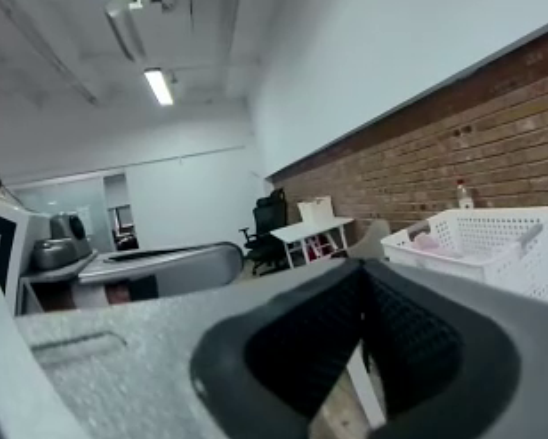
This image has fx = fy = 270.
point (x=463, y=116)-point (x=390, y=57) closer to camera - point (x=463, y=116)
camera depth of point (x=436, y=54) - 0.79 m
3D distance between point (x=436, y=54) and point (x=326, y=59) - 1.07 m
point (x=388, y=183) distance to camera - 1.65 m
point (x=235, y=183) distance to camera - 5.17 m
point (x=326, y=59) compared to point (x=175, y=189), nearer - point (x=326, y=59)
